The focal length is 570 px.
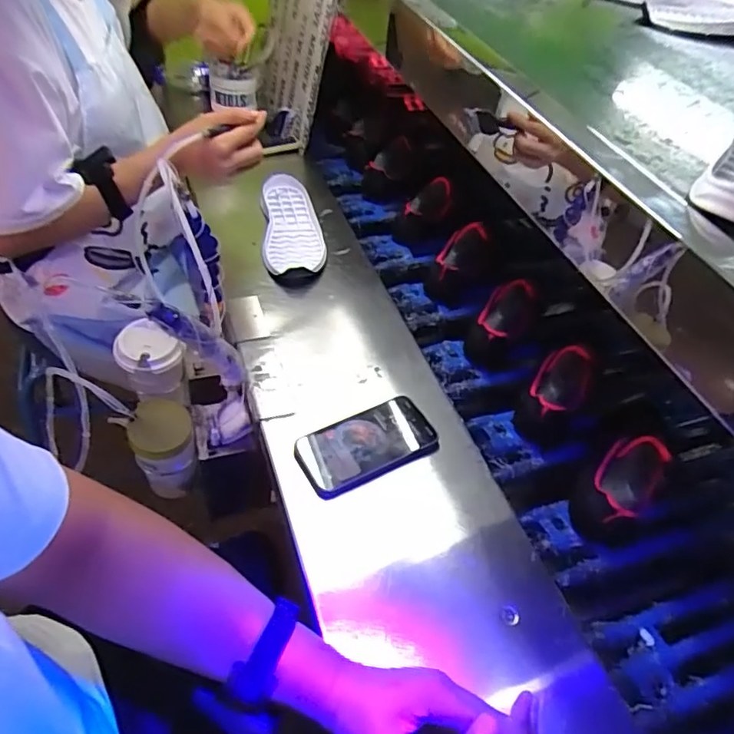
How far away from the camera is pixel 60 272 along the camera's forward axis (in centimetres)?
84.8

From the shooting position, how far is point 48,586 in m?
0.42

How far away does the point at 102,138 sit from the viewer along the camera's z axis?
783mm

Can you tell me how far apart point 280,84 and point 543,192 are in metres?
0.68

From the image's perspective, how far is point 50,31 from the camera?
637mm

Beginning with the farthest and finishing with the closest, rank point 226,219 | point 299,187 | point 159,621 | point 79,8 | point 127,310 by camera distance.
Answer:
point 226,219
point 299,187
point 127,310
point 79,8
point 159,621

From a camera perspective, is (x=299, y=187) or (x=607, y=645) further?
(x=299, y=187)

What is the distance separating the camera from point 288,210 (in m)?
1.01

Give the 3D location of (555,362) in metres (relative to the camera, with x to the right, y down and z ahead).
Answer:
(0.252, -0.007, 0.761)

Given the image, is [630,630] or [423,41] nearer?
[630,630]

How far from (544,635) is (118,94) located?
84.3 centimetres

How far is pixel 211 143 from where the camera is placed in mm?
716

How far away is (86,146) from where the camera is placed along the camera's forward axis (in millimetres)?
775

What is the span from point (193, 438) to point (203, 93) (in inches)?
38.53

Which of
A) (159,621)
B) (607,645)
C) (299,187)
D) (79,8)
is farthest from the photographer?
(299,187)

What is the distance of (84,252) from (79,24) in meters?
0.29

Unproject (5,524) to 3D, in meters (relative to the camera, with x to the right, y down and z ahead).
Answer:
(-0.226, 0.099, 0.355)

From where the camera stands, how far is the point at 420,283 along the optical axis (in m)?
0.97

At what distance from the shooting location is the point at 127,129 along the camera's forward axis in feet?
2.63

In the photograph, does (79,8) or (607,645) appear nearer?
(607,645)

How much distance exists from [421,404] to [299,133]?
0.71 metres

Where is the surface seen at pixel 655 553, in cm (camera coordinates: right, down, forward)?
(34.4, 22.2, 67.9)

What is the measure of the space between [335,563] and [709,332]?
93.2 cm
